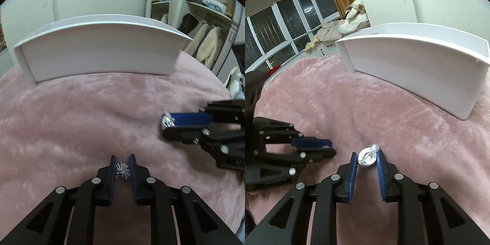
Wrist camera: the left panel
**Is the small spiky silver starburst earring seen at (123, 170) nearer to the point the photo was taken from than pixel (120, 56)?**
yes

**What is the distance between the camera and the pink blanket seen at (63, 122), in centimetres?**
13 centimetres or so.

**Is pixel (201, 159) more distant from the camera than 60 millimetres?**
yes

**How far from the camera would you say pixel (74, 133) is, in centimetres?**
13 centimetres or so.

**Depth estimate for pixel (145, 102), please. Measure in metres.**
0.15 metres.

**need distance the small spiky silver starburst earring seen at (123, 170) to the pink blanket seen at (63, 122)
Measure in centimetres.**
Approximately 9 centimetres.

